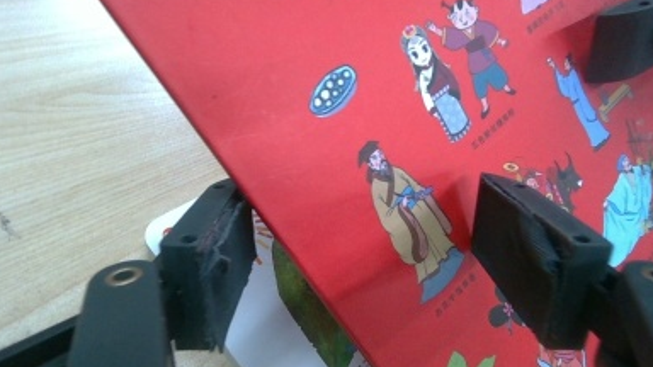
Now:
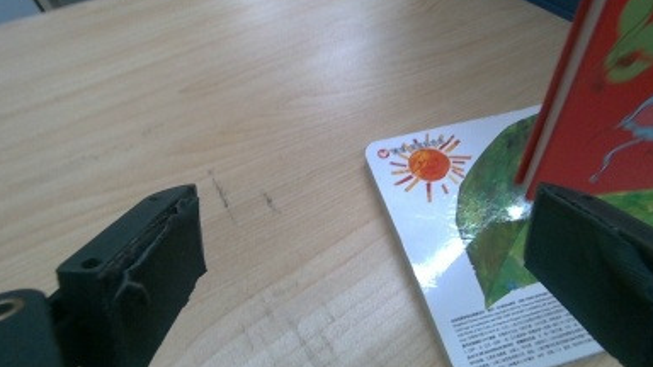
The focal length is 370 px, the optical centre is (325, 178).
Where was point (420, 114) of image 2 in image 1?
hidden
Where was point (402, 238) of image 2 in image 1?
hidden
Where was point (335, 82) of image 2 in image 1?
[129, 81]
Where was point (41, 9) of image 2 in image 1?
out of view
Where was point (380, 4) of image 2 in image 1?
hidden
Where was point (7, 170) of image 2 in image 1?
out of view
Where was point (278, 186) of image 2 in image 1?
[24, 202]
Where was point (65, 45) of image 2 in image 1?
out of view
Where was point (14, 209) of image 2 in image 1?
out of view
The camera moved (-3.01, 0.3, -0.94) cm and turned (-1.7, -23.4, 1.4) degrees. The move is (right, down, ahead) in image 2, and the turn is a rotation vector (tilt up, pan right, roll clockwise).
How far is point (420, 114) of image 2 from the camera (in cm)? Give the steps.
In image 1: hidden, so can't triangulate
Estimated depth ≈ 24.0 cm
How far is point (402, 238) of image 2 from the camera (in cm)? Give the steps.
In image 1: hidden, so can't triangulate
Estimated depth ≈ 17.4 cm
